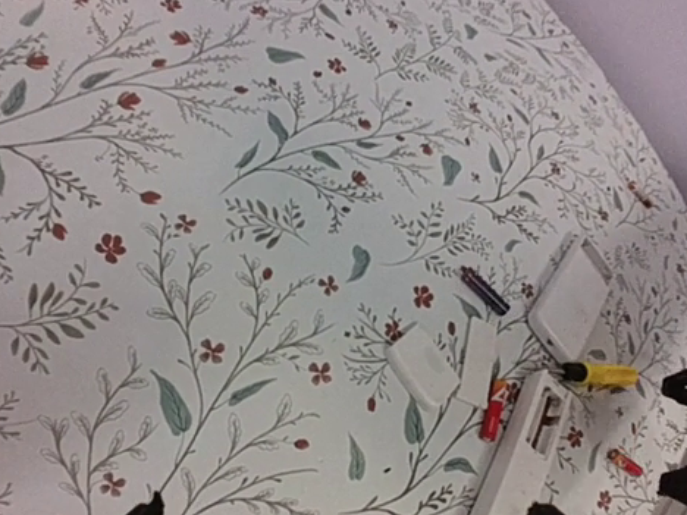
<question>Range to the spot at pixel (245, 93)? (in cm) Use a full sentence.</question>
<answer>The z-distance from the camera to the spot at pixel (245, 93) is 33.7 centimetres.</answer>
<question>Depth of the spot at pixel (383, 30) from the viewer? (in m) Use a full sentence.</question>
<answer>Relative to the camera, the spot at pixel (383, 30) sits at a depth of 0.441 metres.</answer>
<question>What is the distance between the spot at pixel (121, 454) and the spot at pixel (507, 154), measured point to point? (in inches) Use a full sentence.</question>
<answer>The direct distance between the spot at pixel (121, 454) and the spot at pixel (507, 154) works out to 15.4 inches.</answer>
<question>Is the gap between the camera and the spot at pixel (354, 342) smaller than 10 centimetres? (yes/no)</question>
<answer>no</answer>
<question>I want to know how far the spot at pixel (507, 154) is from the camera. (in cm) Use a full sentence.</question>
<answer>The spot at pixel (507, 154) lies at roughly 44.0 centimetres from the camera.</answer>
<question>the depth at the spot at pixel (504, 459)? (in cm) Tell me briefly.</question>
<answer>The depth of the spot at pixel (504, 459) is 28.8 centimetres.</answer>
